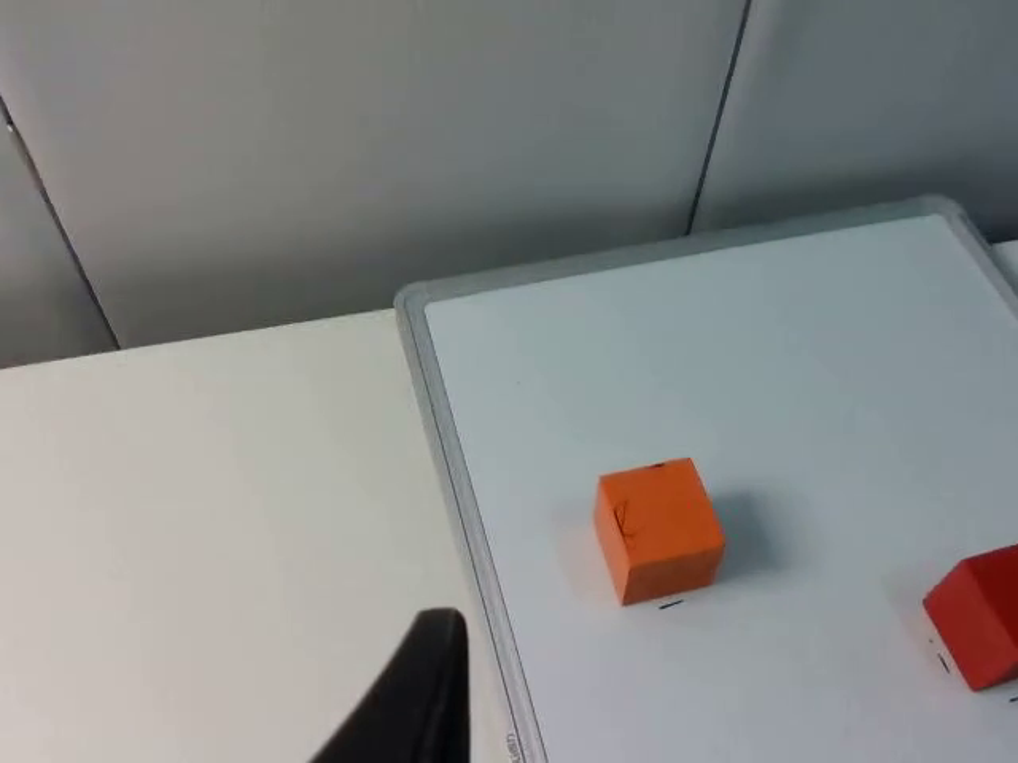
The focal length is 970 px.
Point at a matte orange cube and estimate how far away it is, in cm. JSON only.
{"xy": [659, 528], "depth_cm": 47.3}
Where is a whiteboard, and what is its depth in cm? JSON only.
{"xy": [824, 358], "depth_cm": 60.6}
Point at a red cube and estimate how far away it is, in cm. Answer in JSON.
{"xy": [974, 604], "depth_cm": 46.6}
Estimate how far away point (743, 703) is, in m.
0.476
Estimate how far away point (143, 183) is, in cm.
56.9
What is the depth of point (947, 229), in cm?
67.8
